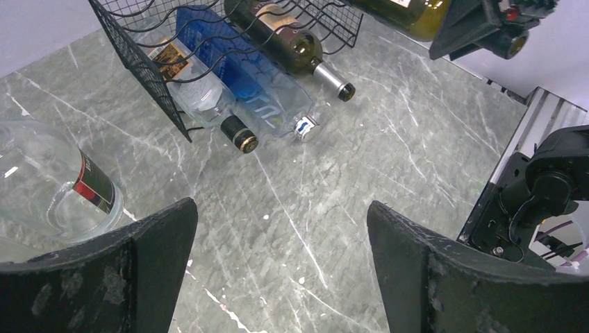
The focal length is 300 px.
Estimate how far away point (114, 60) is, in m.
0.52
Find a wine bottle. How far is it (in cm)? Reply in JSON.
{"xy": [293, 48], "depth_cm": 47.9}
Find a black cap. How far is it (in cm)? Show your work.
Pixel: (242, 137)
Edges: (225, 120), (254, 148)
Size in pixels = sqrt((254 - 225)**2 + (148 - 120)**2) = 40 px
True size ~ 5.5 cm
Depth = focal length * true size / size in pixels = 300 * 5.5 / 40 = 41.2 cm
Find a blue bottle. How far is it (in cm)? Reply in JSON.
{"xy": [276, 103], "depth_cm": 40.8}
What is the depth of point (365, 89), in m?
0.54
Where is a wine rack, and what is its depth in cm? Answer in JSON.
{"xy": [336, 32], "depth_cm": 60.4}
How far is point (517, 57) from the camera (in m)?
0.56
